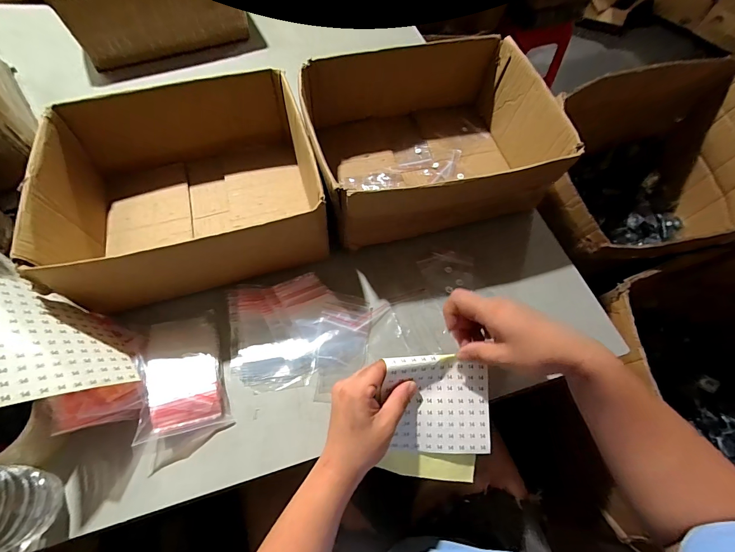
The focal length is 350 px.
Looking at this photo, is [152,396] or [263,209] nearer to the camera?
[152,396]

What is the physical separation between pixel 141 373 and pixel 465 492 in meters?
0.467

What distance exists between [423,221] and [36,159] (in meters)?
0.462

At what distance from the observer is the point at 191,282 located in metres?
0.415

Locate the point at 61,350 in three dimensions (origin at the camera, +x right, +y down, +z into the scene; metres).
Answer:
(-0.294, 0.071, 0.336)

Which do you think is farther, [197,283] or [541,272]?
[541,272]

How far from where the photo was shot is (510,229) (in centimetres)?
53.0

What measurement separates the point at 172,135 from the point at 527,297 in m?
0.557

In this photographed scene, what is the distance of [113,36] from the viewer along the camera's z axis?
1.991 feet

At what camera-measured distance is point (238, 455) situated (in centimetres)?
37.5

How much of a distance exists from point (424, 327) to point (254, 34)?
0.731 meters

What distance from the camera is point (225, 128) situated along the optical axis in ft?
1.743

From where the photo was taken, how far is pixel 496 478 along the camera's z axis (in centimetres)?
53.3

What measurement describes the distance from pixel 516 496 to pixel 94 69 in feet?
3.498

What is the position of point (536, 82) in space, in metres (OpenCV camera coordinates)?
(0.245, -0.281, 0.510)

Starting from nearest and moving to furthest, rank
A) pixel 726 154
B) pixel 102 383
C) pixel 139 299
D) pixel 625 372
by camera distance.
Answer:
pixel 625 372 < pixel 102 383 < pixel 139 299 < pixel 726 154

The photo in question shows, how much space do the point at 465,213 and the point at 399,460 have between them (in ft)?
1.033

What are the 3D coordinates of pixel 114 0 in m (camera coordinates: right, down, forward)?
(-0.415, -0.451, 0.575)

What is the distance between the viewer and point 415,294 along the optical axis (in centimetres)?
47.0

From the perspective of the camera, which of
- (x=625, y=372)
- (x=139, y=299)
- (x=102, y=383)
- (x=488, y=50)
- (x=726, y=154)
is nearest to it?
(x=625, y=372)

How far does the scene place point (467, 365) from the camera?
39.2 centimetres

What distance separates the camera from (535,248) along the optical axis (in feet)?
1.700

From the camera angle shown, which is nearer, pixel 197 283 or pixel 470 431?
pixel 470 431
